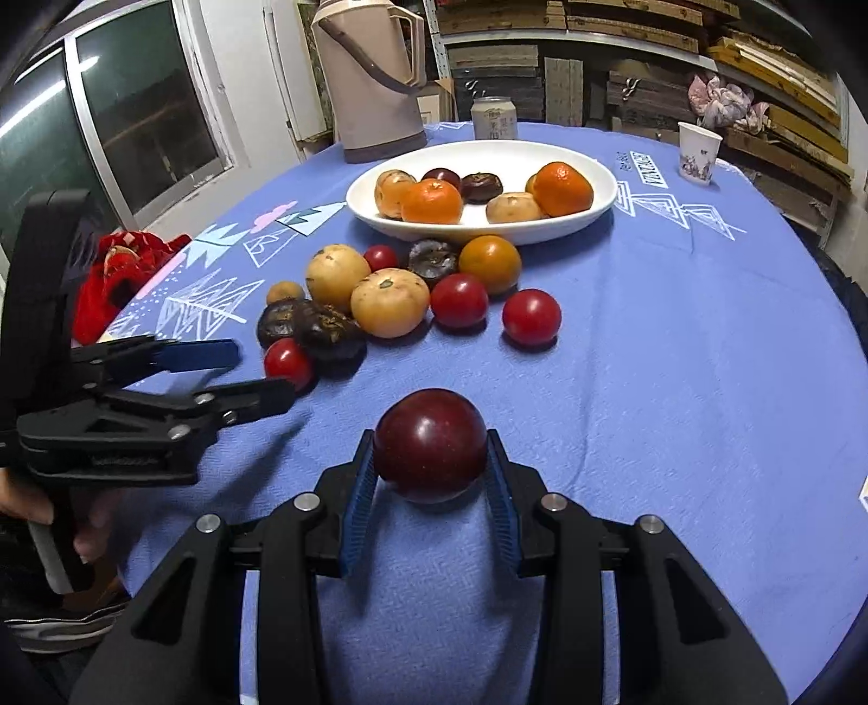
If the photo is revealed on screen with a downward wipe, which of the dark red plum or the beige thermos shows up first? the beige thermos
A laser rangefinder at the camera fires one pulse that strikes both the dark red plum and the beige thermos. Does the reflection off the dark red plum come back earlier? yes
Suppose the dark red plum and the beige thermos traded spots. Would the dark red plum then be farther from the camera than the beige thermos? yes
